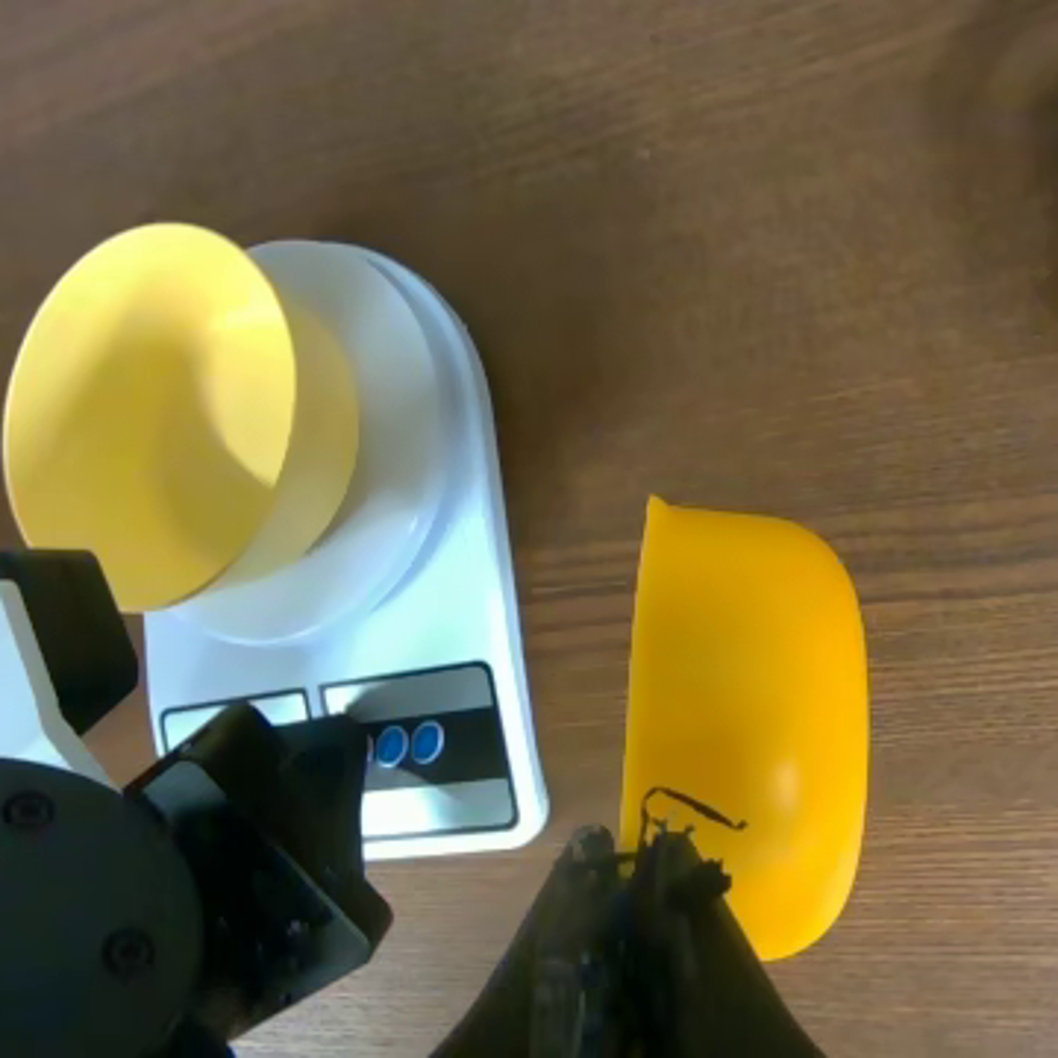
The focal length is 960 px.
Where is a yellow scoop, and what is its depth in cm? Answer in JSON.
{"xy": [750, 724], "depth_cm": 11.6}
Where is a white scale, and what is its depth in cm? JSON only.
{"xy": [371, 633], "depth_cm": 32.5}
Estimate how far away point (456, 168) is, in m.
0.36
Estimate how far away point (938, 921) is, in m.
0.28
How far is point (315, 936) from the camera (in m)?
0.22
